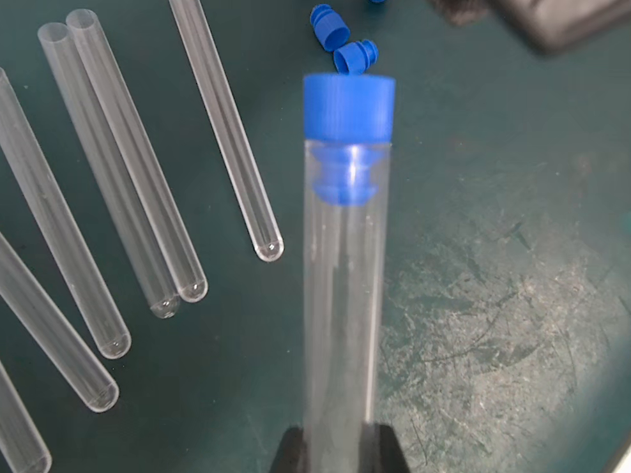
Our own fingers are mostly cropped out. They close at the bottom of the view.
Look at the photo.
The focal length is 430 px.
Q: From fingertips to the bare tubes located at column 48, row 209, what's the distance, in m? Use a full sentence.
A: From the fingertips, the distance to the bare tubes located at column 48, row 209 comes to 0.187 m.
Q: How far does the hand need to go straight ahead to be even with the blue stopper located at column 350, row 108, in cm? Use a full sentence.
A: Measured along the approach axis, the fingertips are short of the blue stopper located at column 350, row 108 by 1.0 cm.
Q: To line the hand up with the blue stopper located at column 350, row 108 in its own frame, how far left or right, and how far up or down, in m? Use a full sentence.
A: Aligning the claw with the blue stopper located at column 350, row 108 in the gripper's own frame takes 0.002 m to the right and 0.071 m up.
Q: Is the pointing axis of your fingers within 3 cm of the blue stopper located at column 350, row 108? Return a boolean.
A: false
